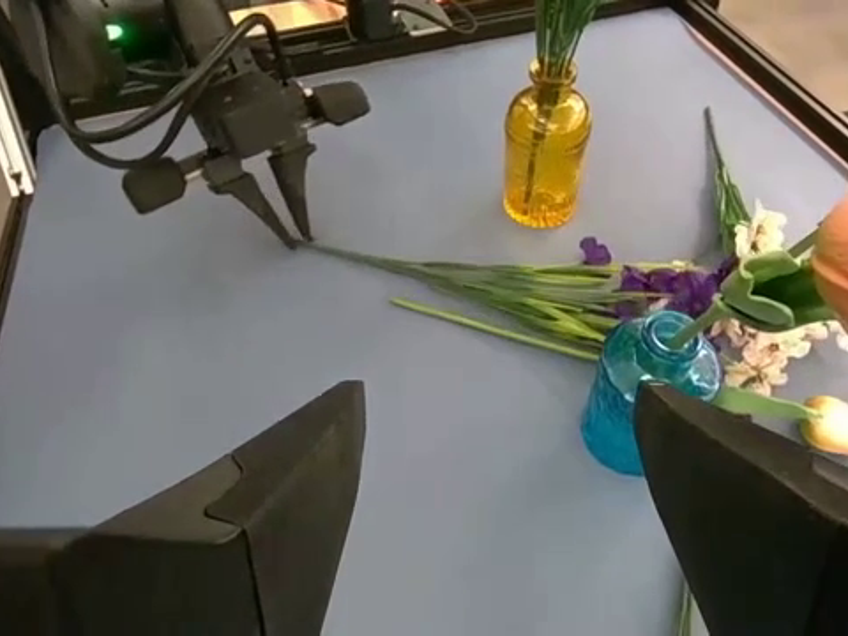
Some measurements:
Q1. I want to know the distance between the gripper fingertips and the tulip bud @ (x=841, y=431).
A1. Around 322 mm to the tulip bud @ (x=841, y=431).

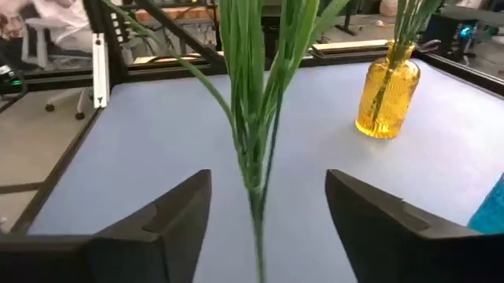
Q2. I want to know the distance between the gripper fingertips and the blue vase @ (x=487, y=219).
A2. Around 191 mm to the blue vase @ (x=487, y=219).

